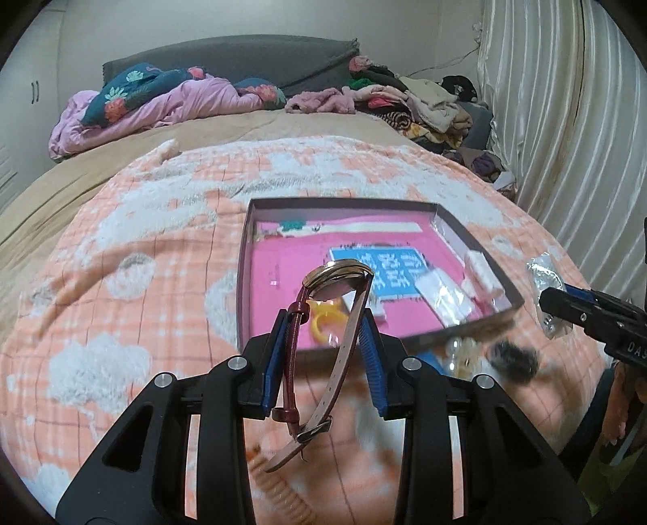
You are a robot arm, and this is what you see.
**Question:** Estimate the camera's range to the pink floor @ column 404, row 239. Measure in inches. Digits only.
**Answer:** 13.7

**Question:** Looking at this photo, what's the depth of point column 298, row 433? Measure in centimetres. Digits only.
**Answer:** 9.6

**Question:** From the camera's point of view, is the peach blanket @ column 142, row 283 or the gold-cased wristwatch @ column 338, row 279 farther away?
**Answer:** peach blanket

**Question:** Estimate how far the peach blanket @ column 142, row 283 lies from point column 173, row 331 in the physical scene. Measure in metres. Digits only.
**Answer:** 0.086

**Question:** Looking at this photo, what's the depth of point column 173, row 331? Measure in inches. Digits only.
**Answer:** 7.7

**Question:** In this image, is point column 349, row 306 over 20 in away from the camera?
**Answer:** nope

